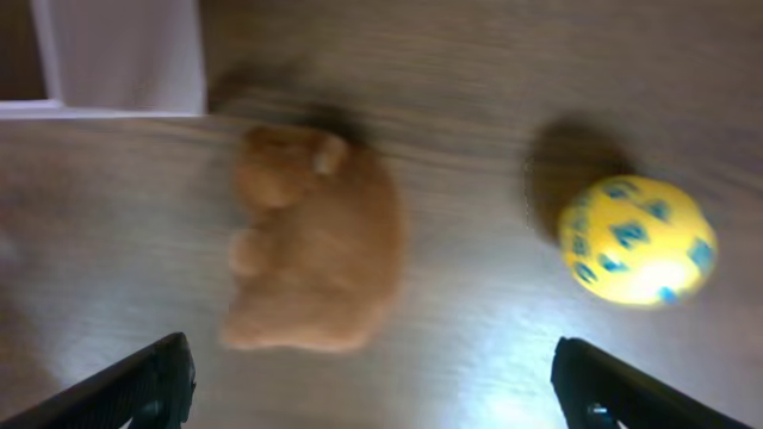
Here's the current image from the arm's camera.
Operator: With left and right reversed by mistake, which of the brown plush or the yellow letter ball would be picked as 'the one on the right'?
Robot: the brown plush
Operator: Is it true or false that the yellow letter ball lies on the side of the brown plush opposite the left?
Robot: true
